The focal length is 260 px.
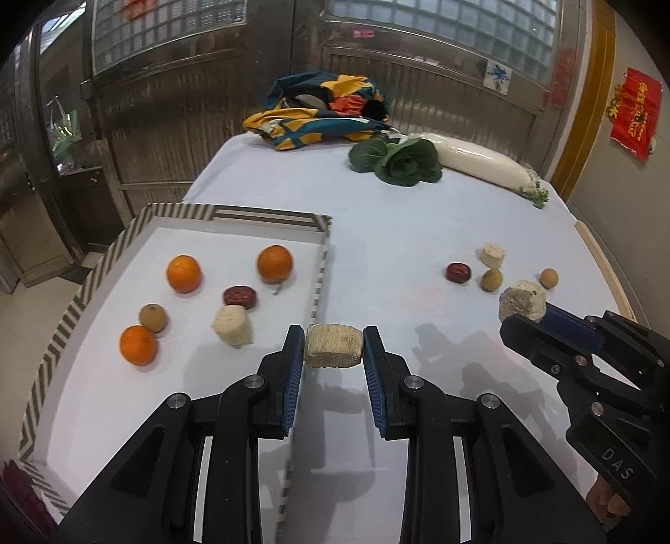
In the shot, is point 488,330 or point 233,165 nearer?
point 488,330

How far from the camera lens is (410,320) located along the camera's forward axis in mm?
215

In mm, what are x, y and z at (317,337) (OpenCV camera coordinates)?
(-6, 27, 108)

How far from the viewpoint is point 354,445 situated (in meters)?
0.143

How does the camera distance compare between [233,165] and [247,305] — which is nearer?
[247,305]

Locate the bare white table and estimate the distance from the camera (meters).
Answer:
(397,234), 0.293 meters

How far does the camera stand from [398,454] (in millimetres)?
139

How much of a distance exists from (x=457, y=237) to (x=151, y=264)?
1.196 ft

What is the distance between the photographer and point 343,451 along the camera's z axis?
0.459 feet

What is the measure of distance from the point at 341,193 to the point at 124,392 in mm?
341

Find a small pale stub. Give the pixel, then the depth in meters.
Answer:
[493, 254], 0.261 meters

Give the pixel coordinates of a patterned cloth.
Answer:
(322, 109)

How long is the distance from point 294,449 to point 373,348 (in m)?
0.101

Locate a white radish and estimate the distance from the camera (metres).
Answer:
(477, 161), 0.420 metres

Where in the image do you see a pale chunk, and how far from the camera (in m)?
(333, 346), 0.104 m

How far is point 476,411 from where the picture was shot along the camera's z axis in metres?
0.063

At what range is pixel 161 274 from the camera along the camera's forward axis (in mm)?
221

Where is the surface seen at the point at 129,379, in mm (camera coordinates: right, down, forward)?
(-162, 85, 146)

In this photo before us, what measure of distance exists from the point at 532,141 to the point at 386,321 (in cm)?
77.5

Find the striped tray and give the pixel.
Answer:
(104, 260)

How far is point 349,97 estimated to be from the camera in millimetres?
467

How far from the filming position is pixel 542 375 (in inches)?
6.94
